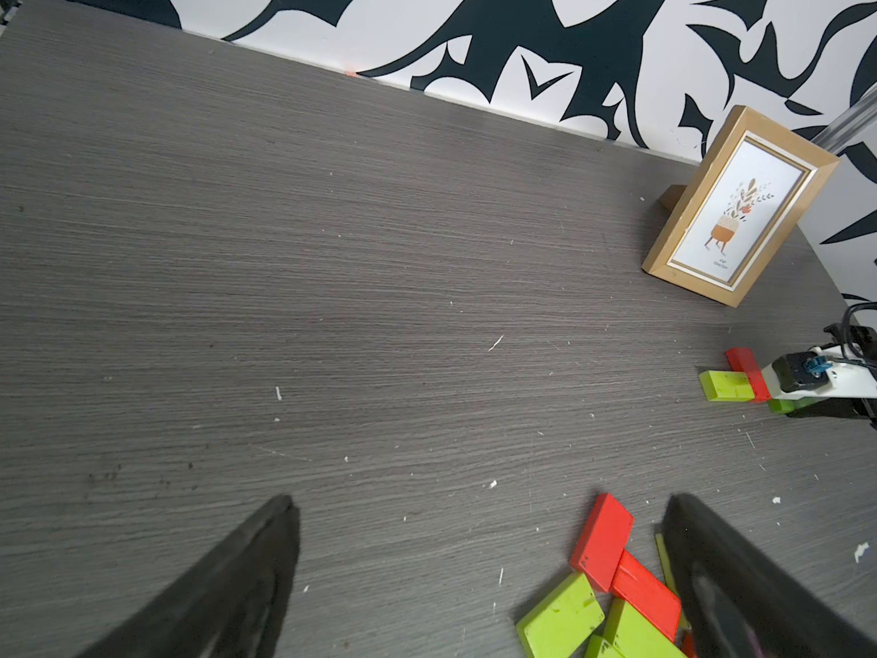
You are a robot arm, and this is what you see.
narrower than 0.76 inches, the red block seen at 596,556? Answer: no
distance the lime green block seen at 554,628 and the red block seen at 596,556
Use inches. No need to be exact. Answer: 2 inches
Estimate the distance from the camera to the red block seen at 596,556. Use inches. No need to be exact. Answer: 11 inches
